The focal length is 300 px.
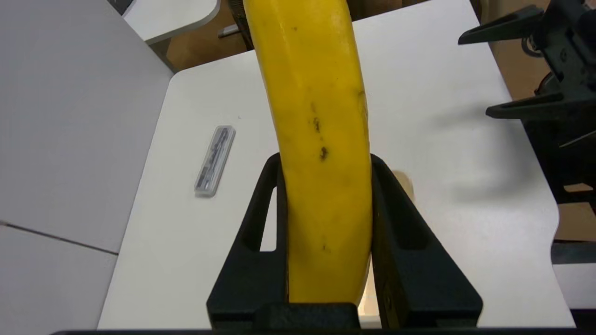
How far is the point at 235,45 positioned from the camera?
6.547 ft

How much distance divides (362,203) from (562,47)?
31.8 centimetres

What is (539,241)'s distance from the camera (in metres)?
0.309

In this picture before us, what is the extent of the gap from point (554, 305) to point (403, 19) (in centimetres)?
46.4

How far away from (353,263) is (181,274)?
40.0cm

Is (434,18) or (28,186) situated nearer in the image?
(28,186)

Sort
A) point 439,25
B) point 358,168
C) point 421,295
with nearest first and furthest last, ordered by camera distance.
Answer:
1. point 421,295
2. point 358,168
3. point 439,25

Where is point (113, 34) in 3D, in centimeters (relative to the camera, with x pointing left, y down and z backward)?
(33.3, -24.6, -53.9)

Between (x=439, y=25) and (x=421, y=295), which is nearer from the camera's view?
(x=421, y=295)

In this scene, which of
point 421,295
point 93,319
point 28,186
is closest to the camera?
point 421,295

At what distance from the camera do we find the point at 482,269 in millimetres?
314

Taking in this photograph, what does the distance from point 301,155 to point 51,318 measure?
48.1 centimetres

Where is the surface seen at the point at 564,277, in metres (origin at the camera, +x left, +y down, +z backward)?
(-0.290, 0.118, -0.323)

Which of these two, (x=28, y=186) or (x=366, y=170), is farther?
(x=28, y=186)

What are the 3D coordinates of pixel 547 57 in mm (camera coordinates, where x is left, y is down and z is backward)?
(-253, -113, -300)

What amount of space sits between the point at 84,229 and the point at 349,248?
1.594ft

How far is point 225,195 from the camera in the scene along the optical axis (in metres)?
0.473

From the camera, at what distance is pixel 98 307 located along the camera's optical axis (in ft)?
1.468

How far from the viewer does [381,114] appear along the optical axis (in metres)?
0.446

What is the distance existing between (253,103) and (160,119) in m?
0.218

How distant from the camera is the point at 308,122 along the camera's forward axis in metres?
0.089

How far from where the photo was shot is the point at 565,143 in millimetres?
328

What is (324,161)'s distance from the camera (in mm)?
91
